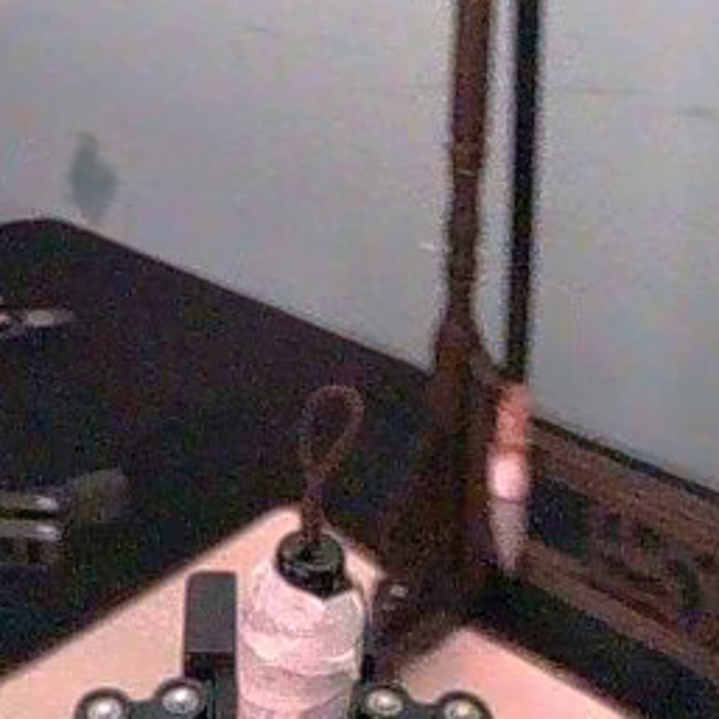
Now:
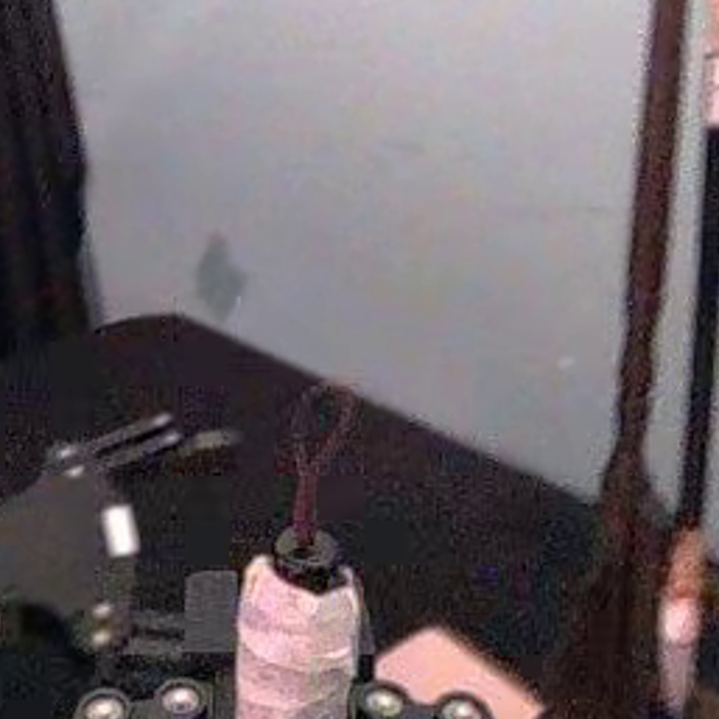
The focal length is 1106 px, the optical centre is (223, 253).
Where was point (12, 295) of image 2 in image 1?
out of view
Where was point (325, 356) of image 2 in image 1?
[196, 251]
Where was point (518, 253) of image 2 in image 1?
[376, 133]
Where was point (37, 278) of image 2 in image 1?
out of view
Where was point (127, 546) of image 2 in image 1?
out of view
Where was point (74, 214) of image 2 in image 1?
out of view
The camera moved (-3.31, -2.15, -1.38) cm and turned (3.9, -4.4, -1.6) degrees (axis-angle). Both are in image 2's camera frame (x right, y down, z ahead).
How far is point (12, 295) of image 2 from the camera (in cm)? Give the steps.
Match in image 1: out of view, so can't triangulate
Estimated depth ≈ 100.3 cm
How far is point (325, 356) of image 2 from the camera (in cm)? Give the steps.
Match in image 1: (196, 251)
Lens distortion: small
Corrected for the turn = (196, 251) rotated by (-3.9, 4.4, 1.6) degrees = (280, 327)
Shift in x = 280 - 325 = -45 px
Pixels from centre = 280 - 223 = 57 px
Depth = (focal length * move right - pixels from centre * move ahead) / shift = (1106 * (-3.31) - 57 * (-1.38)) / (-45) = (-3660.86 - (-78.66)) / (-45) = -3582.2 / (-45) = 79.6 cm
